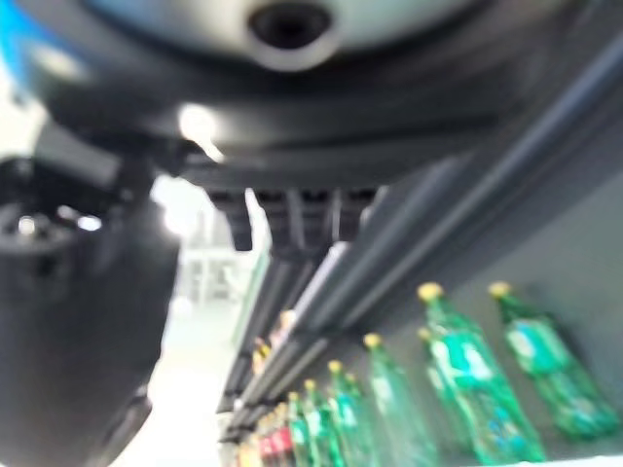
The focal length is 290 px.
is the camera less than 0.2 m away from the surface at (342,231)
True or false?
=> True.
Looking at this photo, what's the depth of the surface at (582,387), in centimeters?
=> 34.4 cm.
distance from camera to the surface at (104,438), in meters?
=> 0.100 m.
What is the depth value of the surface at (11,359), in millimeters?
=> 76 mm.
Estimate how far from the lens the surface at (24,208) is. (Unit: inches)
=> 3.0 in.
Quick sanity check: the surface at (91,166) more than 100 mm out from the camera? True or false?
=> False.
